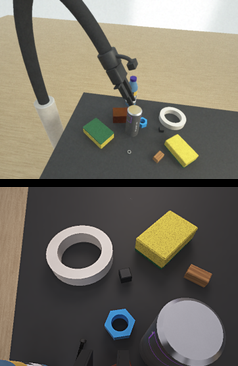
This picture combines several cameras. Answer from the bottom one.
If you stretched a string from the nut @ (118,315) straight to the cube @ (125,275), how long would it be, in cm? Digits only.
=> 6.7
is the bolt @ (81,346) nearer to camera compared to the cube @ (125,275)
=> Yes
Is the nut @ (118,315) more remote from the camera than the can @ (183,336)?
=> Yes
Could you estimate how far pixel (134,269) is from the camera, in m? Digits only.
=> 0.314
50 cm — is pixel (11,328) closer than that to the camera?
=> No
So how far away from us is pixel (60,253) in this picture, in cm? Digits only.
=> 32.0
